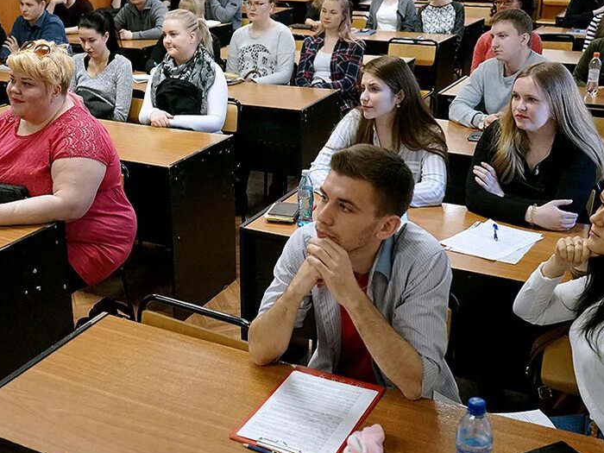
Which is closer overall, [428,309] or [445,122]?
[428,309]

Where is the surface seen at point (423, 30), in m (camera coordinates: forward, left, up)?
(8.09, -1.25, 2.04)

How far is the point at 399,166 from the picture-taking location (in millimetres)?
1921

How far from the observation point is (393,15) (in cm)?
805

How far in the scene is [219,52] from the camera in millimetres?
6772

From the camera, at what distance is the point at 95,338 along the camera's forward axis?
209 cm

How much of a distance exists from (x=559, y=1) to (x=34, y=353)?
10.4 m

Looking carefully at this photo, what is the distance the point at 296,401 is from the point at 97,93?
306cm

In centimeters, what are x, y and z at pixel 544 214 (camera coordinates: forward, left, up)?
(298, -90, 5)

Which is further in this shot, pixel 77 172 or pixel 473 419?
pixel 77 172

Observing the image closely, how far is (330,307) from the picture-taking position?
6.67ft

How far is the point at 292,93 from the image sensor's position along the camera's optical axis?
505 cm

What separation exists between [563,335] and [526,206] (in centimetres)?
75

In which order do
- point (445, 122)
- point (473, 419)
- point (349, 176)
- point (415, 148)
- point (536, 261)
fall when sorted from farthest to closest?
1. point (445, 122)
2. point (415, 148)
3. point (536, 261)
4. point (349, 176)
5. point (473, 419)

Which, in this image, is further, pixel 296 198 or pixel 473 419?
pixel 296 198

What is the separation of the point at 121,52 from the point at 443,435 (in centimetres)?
619

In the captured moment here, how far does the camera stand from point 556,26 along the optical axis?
30.8 feet

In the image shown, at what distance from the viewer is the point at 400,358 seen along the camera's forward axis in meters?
1.83

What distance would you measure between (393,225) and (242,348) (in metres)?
0.53

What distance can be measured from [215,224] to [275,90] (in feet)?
4.96

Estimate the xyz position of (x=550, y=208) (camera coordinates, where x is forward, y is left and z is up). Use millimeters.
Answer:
(2984, -926, 70)

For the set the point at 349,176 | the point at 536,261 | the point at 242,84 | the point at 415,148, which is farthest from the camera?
the point at 242,84

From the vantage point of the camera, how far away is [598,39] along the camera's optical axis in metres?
5.50
